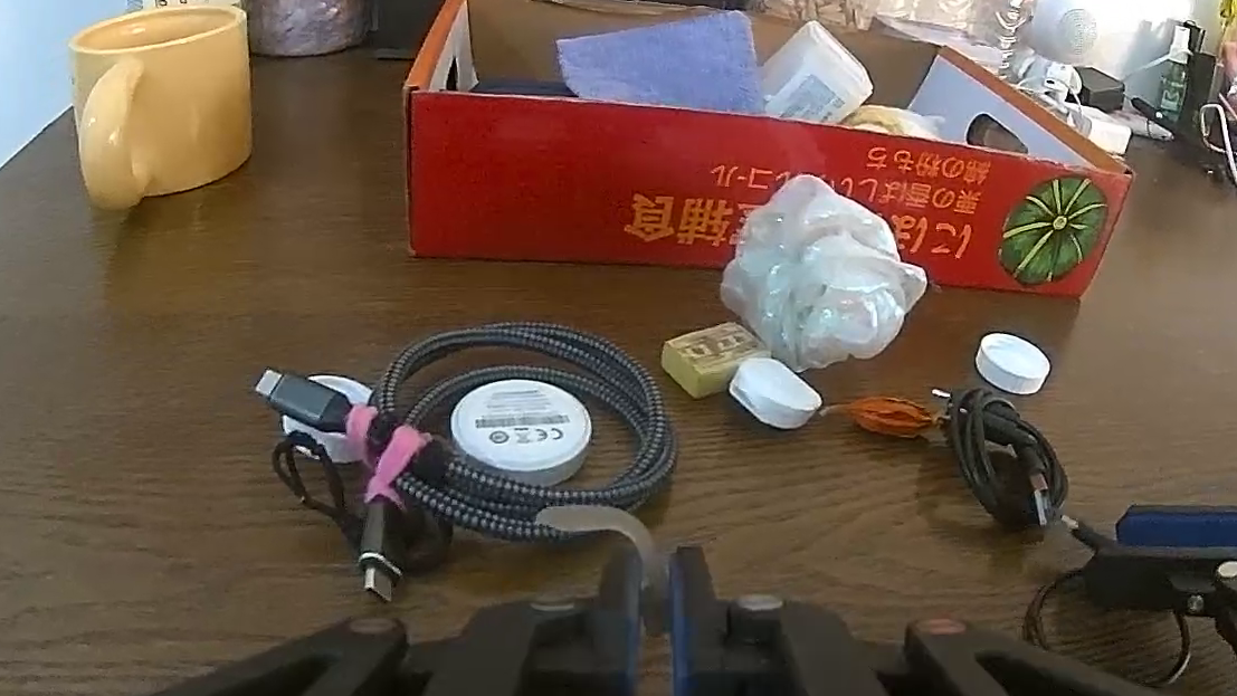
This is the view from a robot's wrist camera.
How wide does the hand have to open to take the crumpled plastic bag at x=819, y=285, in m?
0.065 m
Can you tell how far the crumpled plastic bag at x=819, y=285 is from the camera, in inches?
10.6 in
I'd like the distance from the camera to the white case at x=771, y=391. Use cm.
26.1 cm
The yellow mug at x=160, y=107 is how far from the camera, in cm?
32.5 cm
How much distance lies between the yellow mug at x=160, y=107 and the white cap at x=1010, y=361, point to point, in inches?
15.3 in
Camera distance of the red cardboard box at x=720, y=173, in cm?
32.2 cm
